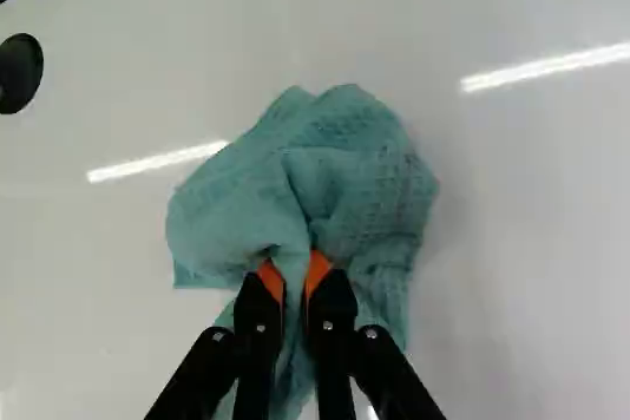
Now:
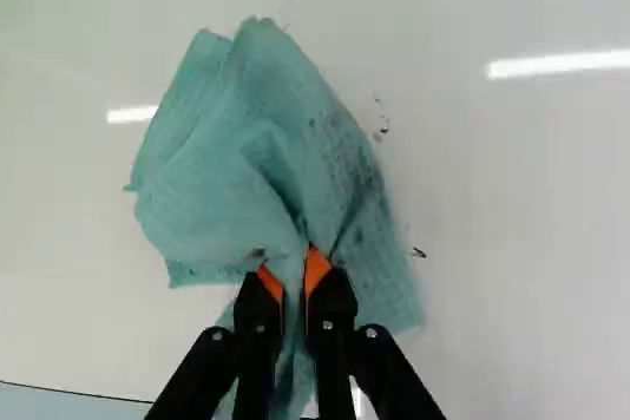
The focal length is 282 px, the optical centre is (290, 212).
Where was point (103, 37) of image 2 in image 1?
[53, 232]
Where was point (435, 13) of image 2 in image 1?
hidden
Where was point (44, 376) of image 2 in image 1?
out of view
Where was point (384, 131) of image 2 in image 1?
hidden
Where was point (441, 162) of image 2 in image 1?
hidden
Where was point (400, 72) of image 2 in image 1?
hidden
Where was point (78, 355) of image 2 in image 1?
out of view
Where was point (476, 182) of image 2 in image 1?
hidden
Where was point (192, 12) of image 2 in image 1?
[129, 212]
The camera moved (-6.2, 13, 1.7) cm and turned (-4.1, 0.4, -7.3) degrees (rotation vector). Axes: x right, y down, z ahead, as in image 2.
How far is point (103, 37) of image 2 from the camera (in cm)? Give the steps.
Match in image 1: (53, 232)
Lens distortion: small
Without the rotation = (53, 232) rotated by (4.1, -0.4, 7.3) degrees = (50, 181)
Disparity in y = 181 − 37 = 144 px
Pixels from centre = 181 − 212 = -31 px
Depth = (focal length × move down − pixels from centre × move ahead) ÷ disparity = (282 × 13 − (-31) × 1.7) ÷ 144 = (3666 − (-52.7)) ÷ 144 = 3718.7 ÷ 144 = 25.8 cm
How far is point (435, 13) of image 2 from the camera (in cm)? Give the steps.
Match in image 1: hidden, so can't triangulate
Depth by eye ≈ 18.9 cm
